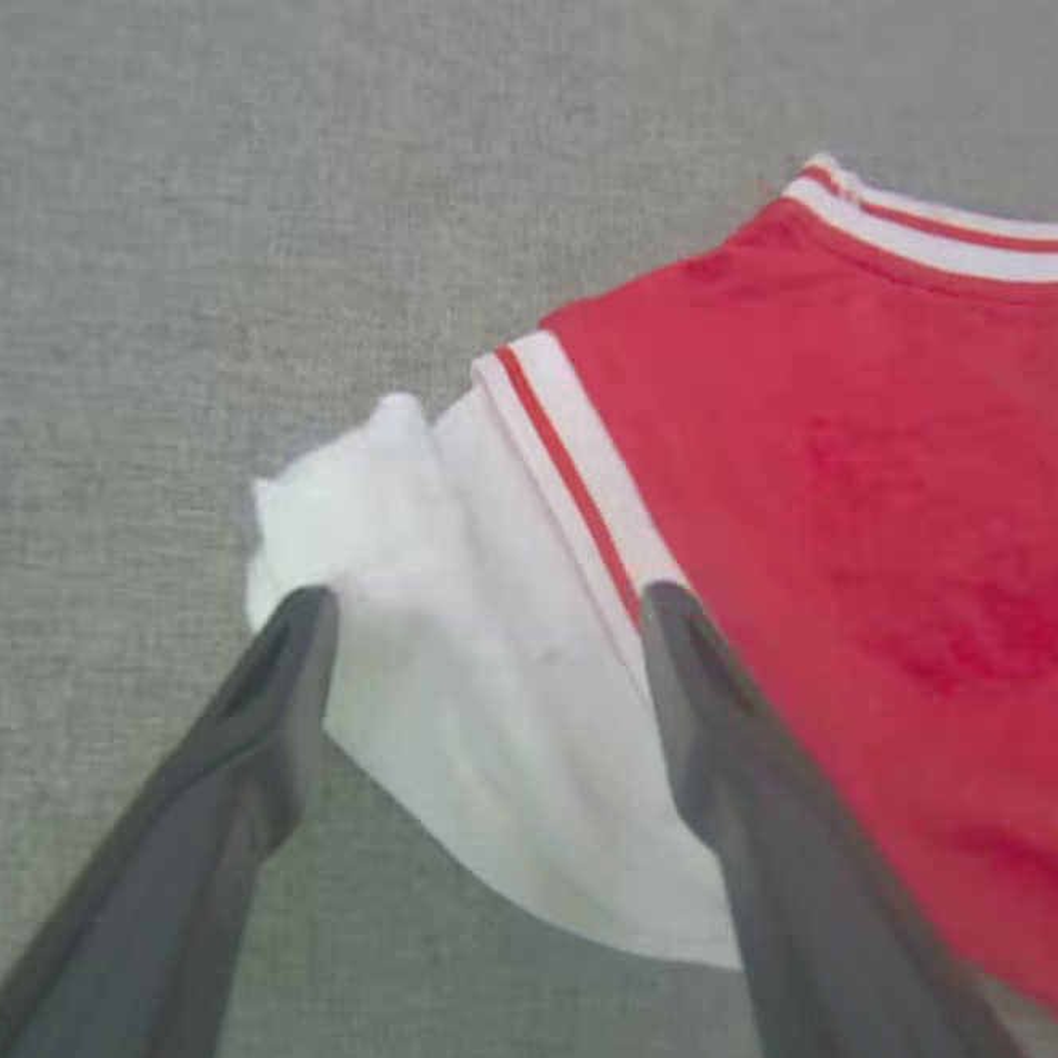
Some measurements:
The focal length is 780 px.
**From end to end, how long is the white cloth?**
around 10.7cm

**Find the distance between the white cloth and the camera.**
I'd say 13.9cm.

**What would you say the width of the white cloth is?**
4.9cm

